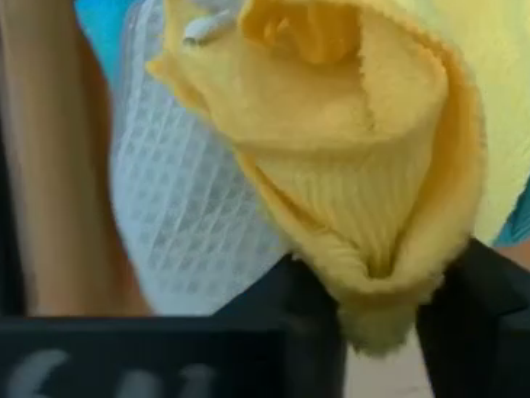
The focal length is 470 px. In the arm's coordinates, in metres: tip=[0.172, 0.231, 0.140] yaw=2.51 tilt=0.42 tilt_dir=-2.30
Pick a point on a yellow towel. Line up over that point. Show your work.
Yellow towel: pixel (382, 106)
Spot straight below the gripper: (373, 223)
Gap right in the picture ≈ -0.002 m
Gap up in the picture ≈ 0.022 m
Picture right, in the arm's axes = (cos(yaw), sin(yaw)) = (cos(2.51), sin(2.51)) = (-0.807, 0.590)
Picture up, in the arm's axes = (-sin(yaw), cos(yaw)) = (-0.590, -0.807)
Move = gap right * picture right + gap up * picture up = -0.002 * (-0.807, 0.590) + 0.022 * (-0.590, -0.807) = (-0.011, -0.019) m
Target = tip + move = (0.172, 0.231) + (-0.011, -0.019) = (0.161, 0.212) m
Distance to move = sqrt((-0.011)^2 + (-0.019)^2) = 0.022 m
Lined up before the move (within 0.02 m)? 0.022 >= 0.02, so no
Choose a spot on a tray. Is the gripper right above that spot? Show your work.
Tray: pixel (35, 166)
Spot straight below the gripper: (373, 223)
Gap right in the picture ≈ -0.140 m
Gap up in the picture ≈ 0.015 m
Picture right, in the arm's axes = (cos(yaw), sin(yaw)) = (cos(2.51), sin(2.51)) = (-0.807, 0.590)
Picture up, in the arm's axes = (-sin(yaw), cos(yaw)) = (-0.590, -0.807)
Move = gap right * picture right + gap up * picture up = -0.140 * (-0.807, 0.590) + 0.015 * (-0.590, -0.807) = (0.104, -0.095) m
Target = tip + move = (0.172, 0.231) + (0.104, -0.095) = (0.276, 0.136) m
Distance to move = sqrt(0.104^2 + (-0.095)^2) = 0.141 m
Lined up (within 0.02 m)? 0.141 >= 0.02, so no
